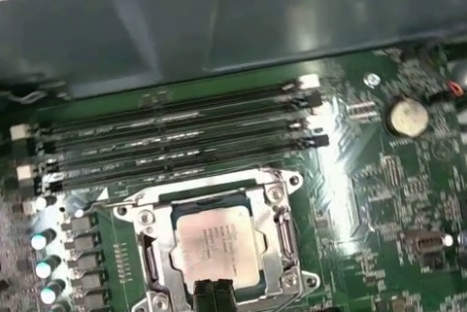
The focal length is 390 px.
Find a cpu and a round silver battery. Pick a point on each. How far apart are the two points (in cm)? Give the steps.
Cpu: at (213, 243), depth ≈ 20.1 cm
Round silver battery: at (407, 114), depth ≈ 20.5 cm
Offset in the image plane ≈ 12.5 cm
Depth offset = 20.5 − 20.1 = 0.4 cm
Straight-line distance = √(offset in the image plane² + depth offset²) = √(12.5² + 0.4²) = 12.5 cm
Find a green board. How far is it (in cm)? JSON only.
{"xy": [385, 200], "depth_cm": 21.1}
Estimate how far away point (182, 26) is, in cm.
12.7
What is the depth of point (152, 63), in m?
0.173
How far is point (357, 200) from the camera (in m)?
0.211
